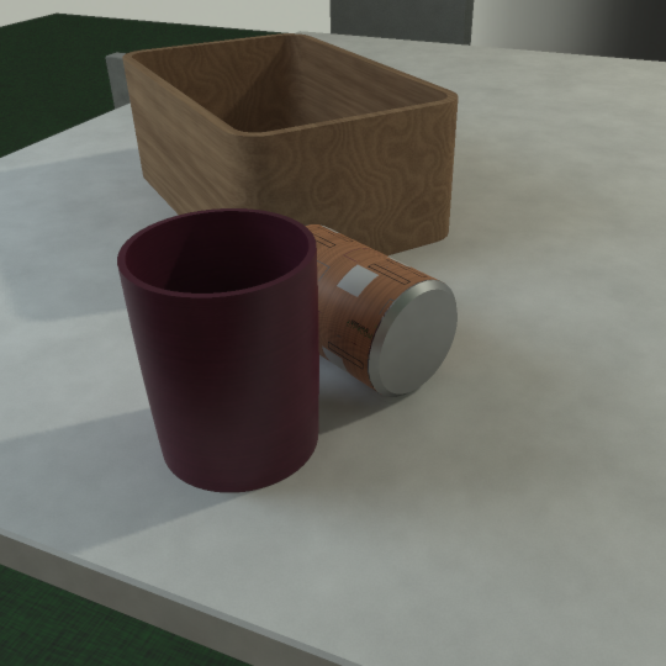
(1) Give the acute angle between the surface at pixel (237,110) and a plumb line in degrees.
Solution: approximately 0 deg
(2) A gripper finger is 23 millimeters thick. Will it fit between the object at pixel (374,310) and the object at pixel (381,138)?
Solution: yes
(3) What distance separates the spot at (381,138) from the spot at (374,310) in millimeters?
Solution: approximately 188 millimeters
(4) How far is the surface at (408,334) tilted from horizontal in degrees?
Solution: approximately 90 deg
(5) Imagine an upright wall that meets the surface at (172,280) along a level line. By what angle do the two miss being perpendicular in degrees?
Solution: approximately 89 deg
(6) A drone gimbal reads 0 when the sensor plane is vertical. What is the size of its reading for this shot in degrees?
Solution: approximately 33 deg
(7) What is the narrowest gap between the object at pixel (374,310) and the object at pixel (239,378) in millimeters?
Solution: approximately 18 millimeters
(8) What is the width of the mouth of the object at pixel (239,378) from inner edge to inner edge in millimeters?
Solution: approximately 85 millimeters
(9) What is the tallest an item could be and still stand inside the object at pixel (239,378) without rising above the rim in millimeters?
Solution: approximately 112 millimeters
